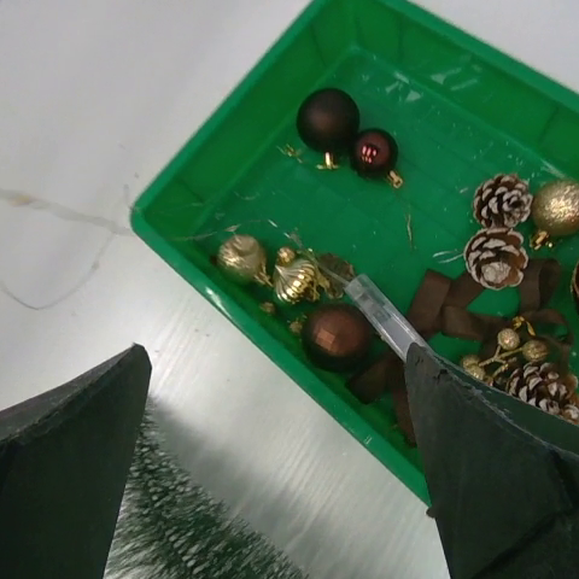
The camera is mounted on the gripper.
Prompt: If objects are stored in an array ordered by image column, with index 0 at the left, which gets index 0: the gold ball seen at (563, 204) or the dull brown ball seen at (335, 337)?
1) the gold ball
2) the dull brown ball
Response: 2

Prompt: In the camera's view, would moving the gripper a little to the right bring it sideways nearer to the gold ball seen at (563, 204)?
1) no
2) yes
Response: 2

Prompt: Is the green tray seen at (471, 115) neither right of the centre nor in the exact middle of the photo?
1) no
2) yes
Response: 1

